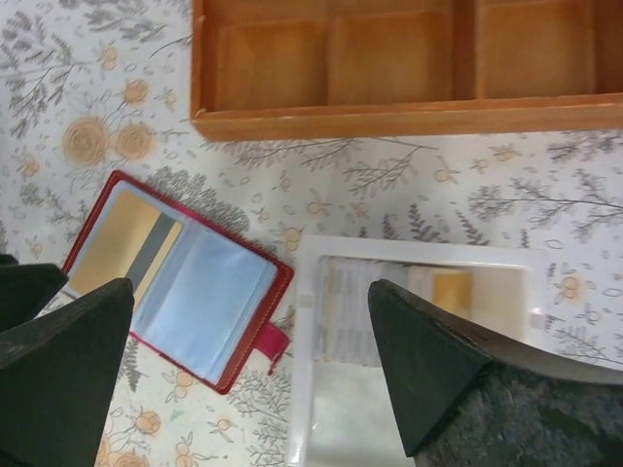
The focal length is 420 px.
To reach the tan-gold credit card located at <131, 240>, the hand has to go left.
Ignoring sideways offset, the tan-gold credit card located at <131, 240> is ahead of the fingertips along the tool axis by 0.12 meters.
